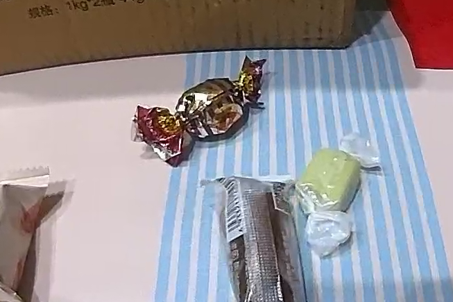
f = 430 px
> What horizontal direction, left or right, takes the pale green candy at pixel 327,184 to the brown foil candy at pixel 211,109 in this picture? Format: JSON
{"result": "left"}
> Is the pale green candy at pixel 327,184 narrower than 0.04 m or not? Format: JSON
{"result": true}
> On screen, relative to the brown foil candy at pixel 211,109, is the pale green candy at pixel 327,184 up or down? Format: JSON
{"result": "down"}
